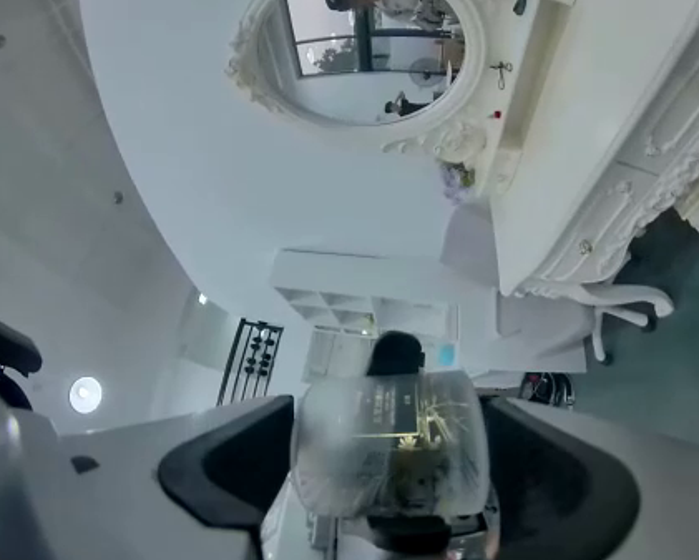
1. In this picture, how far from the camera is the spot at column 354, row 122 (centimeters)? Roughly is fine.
about 73 centimeters
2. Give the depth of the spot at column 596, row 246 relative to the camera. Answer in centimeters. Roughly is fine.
about 38 centimeters
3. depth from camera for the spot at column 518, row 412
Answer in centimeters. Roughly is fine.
about 8 centimeters
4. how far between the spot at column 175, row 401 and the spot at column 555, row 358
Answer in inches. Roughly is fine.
about 186 inches
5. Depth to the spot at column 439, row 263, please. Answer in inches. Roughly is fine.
about 52 inches
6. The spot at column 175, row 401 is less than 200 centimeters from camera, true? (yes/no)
no
